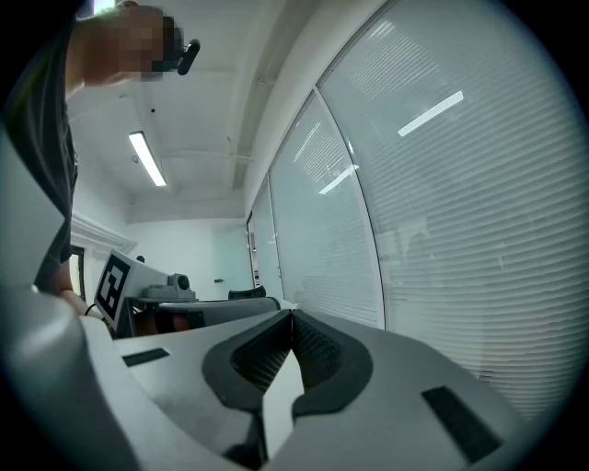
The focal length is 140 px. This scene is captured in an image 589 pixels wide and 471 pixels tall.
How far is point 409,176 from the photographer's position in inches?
14.26

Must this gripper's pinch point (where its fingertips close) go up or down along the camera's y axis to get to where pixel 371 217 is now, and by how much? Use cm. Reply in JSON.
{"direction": "up", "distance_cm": 13.7}

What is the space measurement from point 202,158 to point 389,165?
307.8cm

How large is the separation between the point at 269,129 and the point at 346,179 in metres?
1.525

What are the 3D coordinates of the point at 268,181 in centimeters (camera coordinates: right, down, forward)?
(-32.5, -69.4, 161.1)

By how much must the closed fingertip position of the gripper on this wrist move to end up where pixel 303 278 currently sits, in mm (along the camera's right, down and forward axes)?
(68, 241, 897)

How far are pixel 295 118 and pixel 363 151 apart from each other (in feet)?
2.642

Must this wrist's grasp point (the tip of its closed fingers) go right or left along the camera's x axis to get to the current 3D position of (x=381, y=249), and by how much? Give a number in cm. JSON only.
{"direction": "right", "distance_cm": 33.6}

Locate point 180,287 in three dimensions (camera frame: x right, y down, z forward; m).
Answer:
(-0.134, 0.058, 0.132)

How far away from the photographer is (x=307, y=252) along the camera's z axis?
940 mm

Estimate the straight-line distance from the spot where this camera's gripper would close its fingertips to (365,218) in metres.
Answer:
0.522

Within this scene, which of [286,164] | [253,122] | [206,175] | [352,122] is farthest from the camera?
[206,175]

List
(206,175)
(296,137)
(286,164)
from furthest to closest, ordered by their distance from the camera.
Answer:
(206,175) → (286,164) → (296,137)

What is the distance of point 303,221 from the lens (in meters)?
0.969

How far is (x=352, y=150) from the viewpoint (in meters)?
0.552

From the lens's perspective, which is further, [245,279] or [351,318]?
[245,279]

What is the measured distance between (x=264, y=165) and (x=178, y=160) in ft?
6.460

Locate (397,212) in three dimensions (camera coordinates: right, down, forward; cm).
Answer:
(35.7, -9.3, 41.9)

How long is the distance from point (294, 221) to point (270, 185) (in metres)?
0.750

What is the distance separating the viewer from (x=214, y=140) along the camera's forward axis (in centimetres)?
192.1

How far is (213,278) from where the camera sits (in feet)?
8.797

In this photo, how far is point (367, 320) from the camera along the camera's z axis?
0.518m

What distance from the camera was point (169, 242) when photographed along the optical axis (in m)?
2.408

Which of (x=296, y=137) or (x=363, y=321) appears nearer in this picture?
(x=363, y=321)

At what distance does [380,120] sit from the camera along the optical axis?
0.402 metres

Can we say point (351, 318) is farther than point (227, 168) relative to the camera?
No

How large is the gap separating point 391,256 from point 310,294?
0.630 metres
